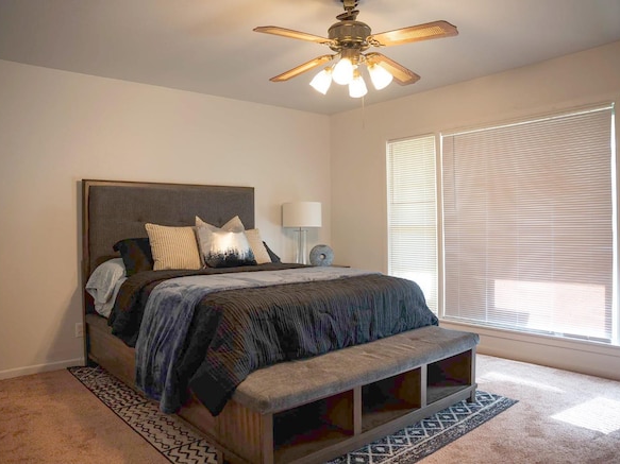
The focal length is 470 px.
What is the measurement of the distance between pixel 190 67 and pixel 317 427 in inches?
114

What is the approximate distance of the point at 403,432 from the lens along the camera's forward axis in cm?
251

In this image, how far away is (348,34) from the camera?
2.62 meters

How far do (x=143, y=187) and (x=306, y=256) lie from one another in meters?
2.06

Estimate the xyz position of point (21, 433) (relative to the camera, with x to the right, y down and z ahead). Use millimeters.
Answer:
(-1578, 1106, 2545)

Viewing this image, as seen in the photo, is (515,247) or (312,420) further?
(515,247)

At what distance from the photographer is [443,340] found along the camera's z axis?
2.76 meters

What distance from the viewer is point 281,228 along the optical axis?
203 inches

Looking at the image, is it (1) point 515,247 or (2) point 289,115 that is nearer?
(1) point 515,247

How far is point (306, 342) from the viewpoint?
2377 mm

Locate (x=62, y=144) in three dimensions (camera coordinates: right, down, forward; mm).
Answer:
(-1997, -703, 3748)

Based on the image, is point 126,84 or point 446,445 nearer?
point 446,445

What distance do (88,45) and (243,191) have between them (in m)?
1.93

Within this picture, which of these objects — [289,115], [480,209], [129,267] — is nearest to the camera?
[129,267]

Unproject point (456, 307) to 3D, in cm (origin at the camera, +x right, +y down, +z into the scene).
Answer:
(139, 72, 441)

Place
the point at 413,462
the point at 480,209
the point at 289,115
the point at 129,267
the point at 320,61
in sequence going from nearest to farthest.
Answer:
1. the point at 413,462
2. the point at 320,61
3. the point at 129,267
4. the point at 480,209
5. the point at 289,115

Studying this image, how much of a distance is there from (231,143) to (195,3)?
2105 millimetres

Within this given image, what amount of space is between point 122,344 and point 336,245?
2978 mm

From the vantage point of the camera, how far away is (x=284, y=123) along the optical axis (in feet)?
17.0

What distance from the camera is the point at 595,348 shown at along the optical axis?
11.4ft

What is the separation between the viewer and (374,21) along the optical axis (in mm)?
2971

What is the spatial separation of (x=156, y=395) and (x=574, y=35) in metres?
3.55

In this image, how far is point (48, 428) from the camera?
2.61 m
